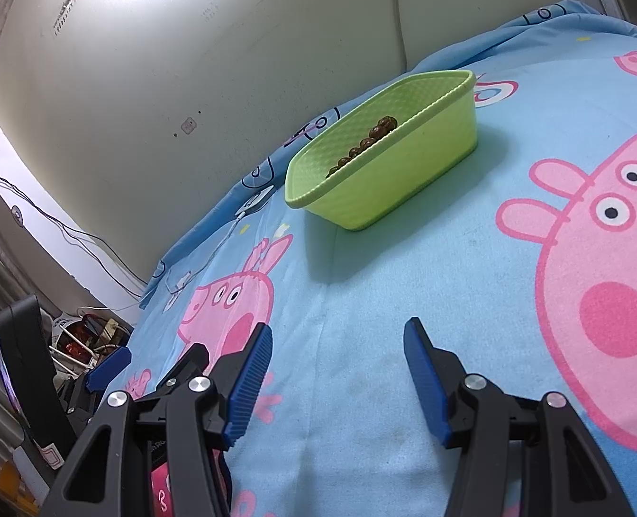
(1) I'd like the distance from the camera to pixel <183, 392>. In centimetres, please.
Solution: around 7.3 cm
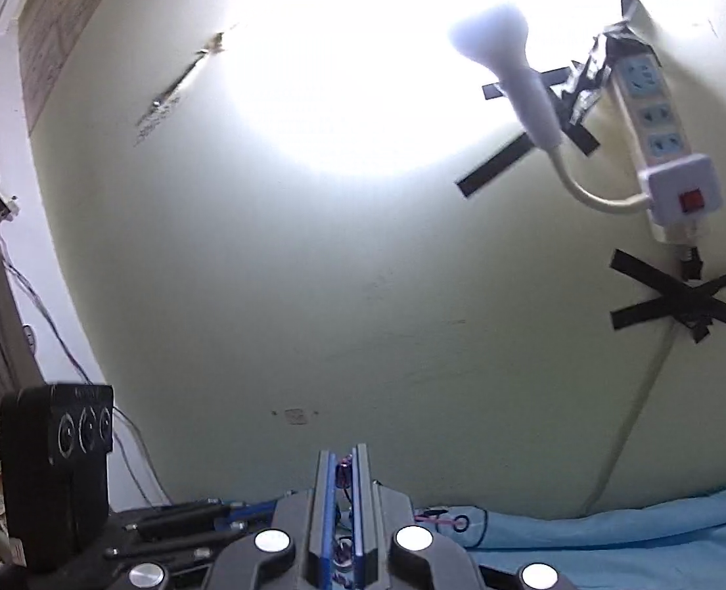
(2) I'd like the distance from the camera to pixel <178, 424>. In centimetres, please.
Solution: around 68.8 cm
